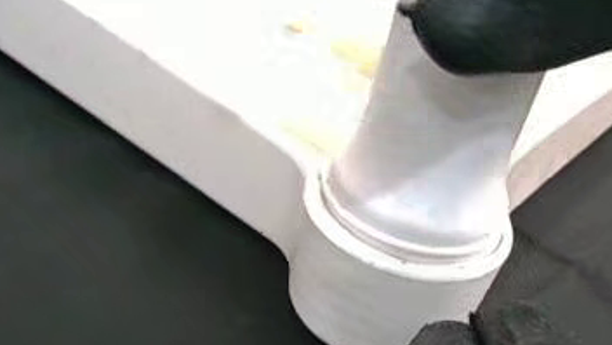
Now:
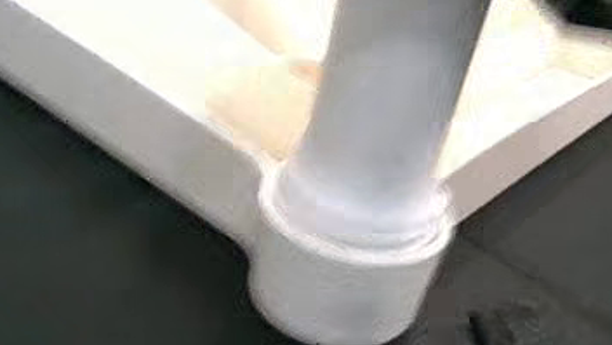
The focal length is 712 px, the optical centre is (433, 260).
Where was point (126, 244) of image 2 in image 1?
[143, 230]
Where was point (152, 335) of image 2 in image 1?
[174, 328]
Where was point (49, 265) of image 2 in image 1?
[64, 253]
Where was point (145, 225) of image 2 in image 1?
[163, 209]
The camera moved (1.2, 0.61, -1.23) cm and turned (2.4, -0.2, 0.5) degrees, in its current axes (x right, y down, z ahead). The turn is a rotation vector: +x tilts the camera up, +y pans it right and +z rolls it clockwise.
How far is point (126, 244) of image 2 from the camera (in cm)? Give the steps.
Same point in image 1: (143, 230)
Lens distortion: small
With the camera's turn undone = (143, 230) rotated by (-2.4, 0.2, -0.5) degrees = (146, 262)
Shift in x = 146 − 126 = 20 px
Pixels from centre = 146 − 433 = -287 px
Depth = (focal length × move right − pixels from centre × move ahead) ÷ shift = (712 × 1.2 − (-287) × (-1.23)) ÷ 20 = (854.4 − 353.01) ÷ 20 = 501.39 ÷ 20 = 25.1 cm
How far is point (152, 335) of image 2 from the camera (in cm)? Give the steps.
Same point in image 1: (174, 328)
Lens distortion: small
With the camera's turn undone = (174, 328) rotated by (-2.4, 0.2, -0.5) degrees = (176, 360)
Shift in y = 360 − 335 = 25 px
Pixels from centre = 360 − 260 = 100 px
Depth = (focal length × move down − pixels from centre × move ahead) ÷ shift = (712 × 0.61 − 100 × (-1.23)) ÷ 25 = (434.32 − (-123)) ÷ 25 = 557.32 ÷ 25 = 22.3 cm
